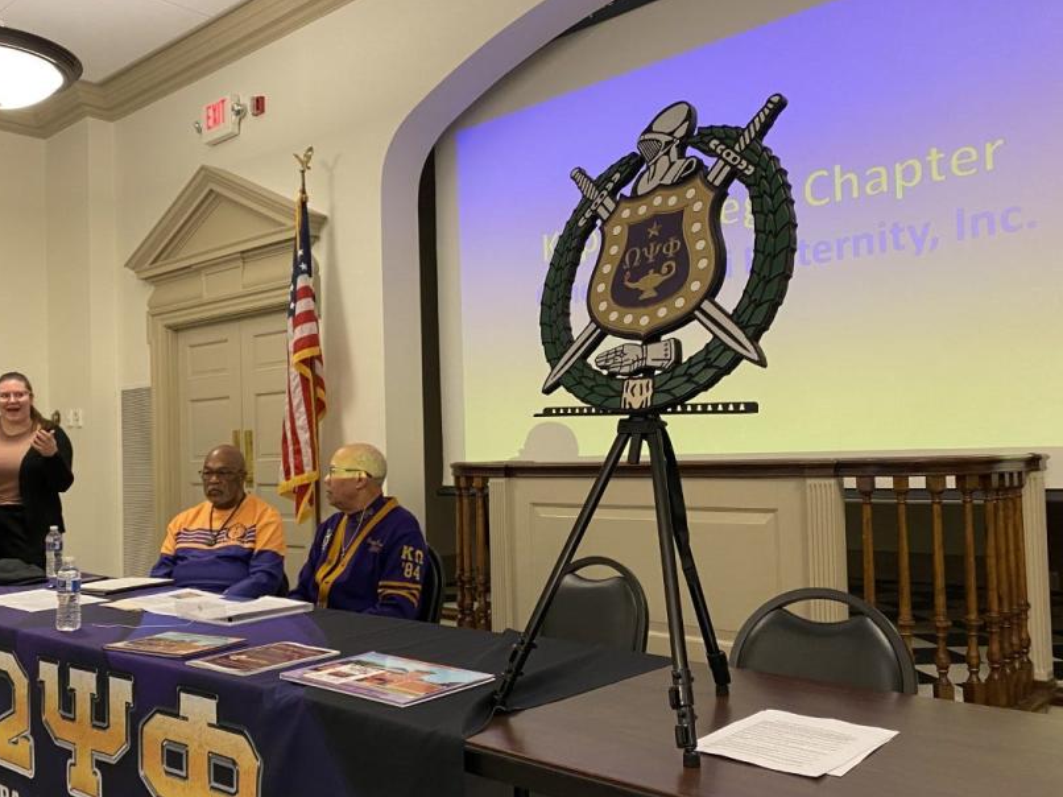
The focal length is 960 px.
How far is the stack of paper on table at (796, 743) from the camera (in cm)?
141.3
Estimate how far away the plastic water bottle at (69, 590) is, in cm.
244.7
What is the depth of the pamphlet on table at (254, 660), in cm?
202.5
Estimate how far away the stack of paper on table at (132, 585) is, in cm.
318.6
